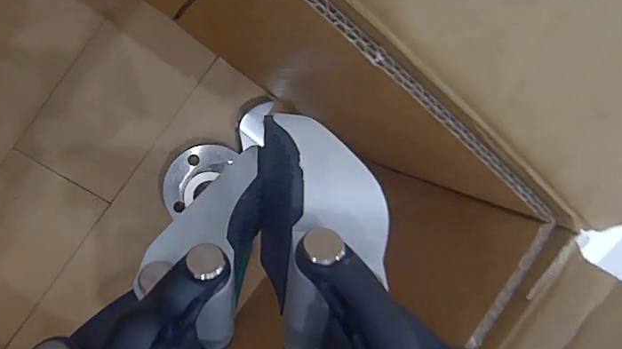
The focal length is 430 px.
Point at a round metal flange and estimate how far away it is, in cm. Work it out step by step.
Pixel: (195, 166)
Edges: (163, 200), (219, 145)
Span in pixels = sqrt((219 - 163)**2 + (200 - 145)**2) = 78 px
Real span ~ 4.8 cm
Distance = focal length * real span / span in pixels = 430 * 4.8 / 78 = 26.5 cm
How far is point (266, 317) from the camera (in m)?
0.268
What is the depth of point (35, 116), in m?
0.239
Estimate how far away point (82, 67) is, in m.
0.241
